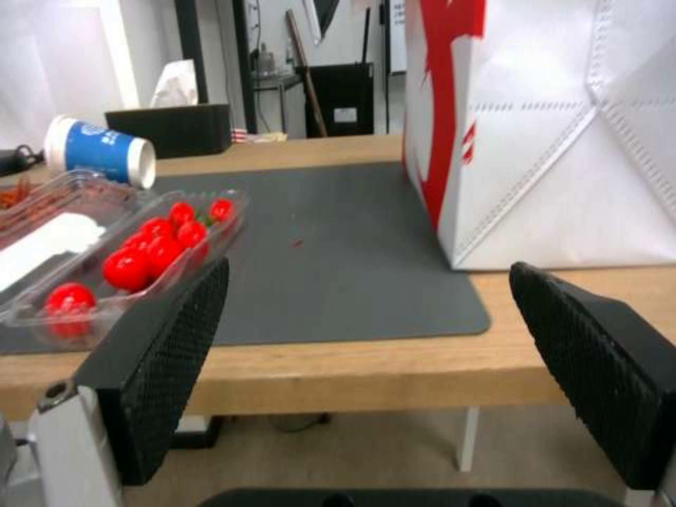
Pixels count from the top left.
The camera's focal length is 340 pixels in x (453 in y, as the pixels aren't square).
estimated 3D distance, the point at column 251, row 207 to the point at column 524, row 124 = 31.5 centimeters
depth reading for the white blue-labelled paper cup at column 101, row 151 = 49.1 centimeters
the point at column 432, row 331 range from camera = 21.6 centimeters
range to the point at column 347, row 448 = 116.8 centimeters
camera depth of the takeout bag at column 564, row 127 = 23.3 centimeters
